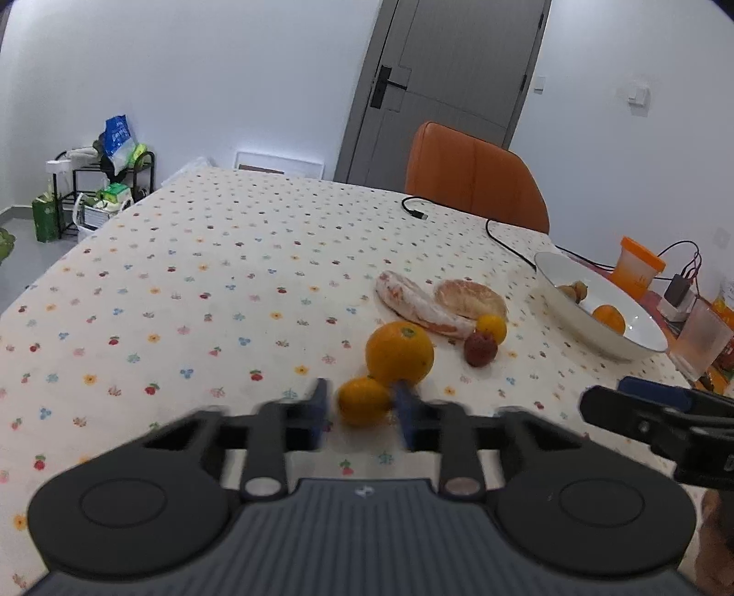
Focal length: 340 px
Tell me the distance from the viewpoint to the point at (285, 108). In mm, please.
1456

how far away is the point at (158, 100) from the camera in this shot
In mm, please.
1301

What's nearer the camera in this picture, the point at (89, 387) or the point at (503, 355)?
point at (89, 387)

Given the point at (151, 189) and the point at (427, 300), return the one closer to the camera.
point at (427, 300)

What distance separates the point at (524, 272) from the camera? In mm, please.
418

